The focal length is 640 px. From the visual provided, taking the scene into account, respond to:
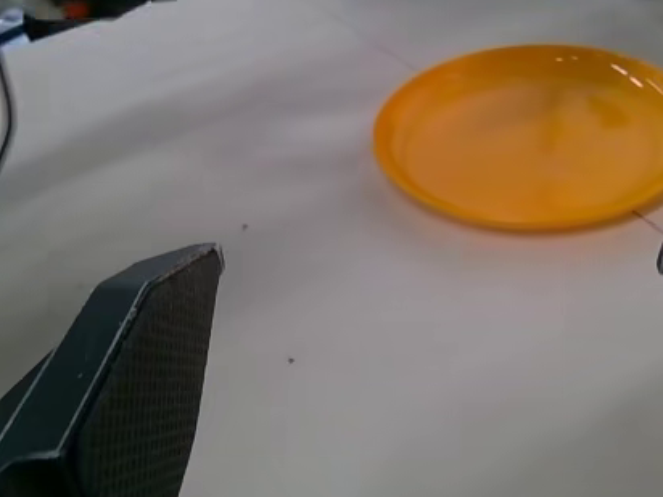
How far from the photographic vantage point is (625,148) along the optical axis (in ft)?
1.18

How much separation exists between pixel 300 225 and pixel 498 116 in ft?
0.50

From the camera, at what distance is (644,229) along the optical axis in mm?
317

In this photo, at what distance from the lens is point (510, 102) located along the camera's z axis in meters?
0.42

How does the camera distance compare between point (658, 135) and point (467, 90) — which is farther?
point (467, 90)

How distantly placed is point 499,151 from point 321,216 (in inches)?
4.55

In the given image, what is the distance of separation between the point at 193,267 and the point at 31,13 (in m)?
0.28

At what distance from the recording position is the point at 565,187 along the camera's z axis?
0.34 m

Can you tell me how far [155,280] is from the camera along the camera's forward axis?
0.08 m

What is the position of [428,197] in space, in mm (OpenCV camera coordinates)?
(54, -29, 351)

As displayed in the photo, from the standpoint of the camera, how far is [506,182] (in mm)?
358

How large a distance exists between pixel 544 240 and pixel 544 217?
0.01 m

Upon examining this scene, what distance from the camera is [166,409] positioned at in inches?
3.03

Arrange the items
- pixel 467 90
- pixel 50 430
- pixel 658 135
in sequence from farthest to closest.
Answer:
pixel 467 90 > pixel 658 135 > pixel 50 430

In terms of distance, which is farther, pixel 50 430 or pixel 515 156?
pixel 515 156

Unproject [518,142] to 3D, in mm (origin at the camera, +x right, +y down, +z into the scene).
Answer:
(116, -66, 385)

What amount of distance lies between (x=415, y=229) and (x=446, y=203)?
0.02 m

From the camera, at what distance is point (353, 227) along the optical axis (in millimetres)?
361

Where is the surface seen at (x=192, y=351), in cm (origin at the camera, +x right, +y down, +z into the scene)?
(-1.9, 1.4, 8.8)

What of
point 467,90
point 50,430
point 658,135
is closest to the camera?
point 50,430

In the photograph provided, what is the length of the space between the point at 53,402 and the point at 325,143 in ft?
1.25

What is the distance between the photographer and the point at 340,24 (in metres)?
0.58
